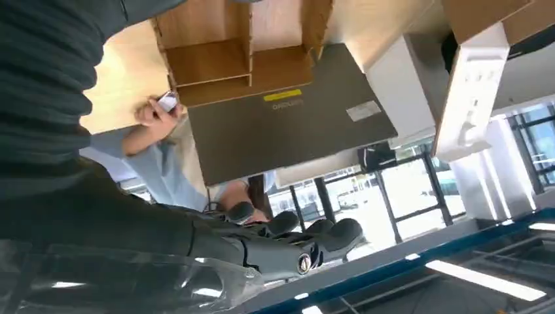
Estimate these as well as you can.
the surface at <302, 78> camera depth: 39.7 centimetres
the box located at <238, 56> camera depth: 35.8 centimetres
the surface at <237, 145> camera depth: 47.8 centimetres
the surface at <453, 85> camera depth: 53.0 centimetres
